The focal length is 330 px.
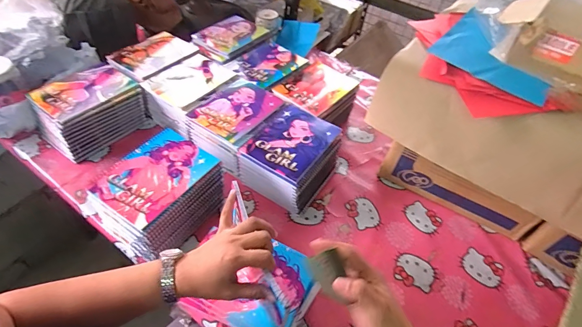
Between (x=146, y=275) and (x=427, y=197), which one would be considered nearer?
(x=146, y=275)

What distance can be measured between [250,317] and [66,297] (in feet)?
0.814

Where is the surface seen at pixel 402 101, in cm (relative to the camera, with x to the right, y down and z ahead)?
(21.5, -12.0, 64.5)

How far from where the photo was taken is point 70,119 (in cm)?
73.6

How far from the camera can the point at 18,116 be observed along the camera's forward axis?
30.46 inches

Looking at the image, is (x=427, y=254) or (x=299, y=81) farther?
(x=299, y=81)

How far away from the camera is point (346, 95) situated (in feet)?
2.871

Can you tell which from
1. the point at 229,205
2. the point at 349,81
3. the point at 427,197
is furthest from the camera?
the point at 349,81

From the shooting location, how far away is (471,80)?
1.944 ft

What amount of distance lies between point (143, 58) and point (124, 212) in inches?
20.49

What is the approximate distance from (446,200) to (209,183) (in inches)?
22.11

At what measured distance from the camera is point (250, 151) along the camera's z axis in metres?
0.725

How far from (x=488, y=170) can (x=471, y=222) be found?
0.744 ft

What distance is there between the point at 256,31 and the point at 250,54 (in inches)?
4.98

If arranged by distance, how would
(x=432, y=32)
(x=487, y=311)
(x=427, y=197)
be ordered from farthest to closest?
(x=427, y=197) → (x=432, y=32) → (x=487, y=311)

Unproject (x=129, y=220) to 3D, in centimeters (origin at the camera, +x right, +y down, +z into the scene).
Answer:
(-27.2, 9.6, 56.2)

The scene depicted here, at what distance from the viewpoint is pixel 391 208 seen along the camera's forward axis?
0.788 m

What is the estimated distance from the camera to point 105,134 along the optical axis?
2.662 feet

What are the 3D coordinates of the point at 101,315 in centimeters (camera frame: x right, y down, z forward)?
(-22.1, 17.8, 39.0)

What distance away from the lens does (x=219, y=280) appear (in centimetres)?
40.3

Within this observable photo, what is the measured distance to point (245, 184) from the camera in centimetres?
77.9

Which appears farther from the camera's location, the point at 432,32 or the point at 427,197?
the point at 427,197

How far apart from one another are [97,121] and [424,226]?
2.604 feet
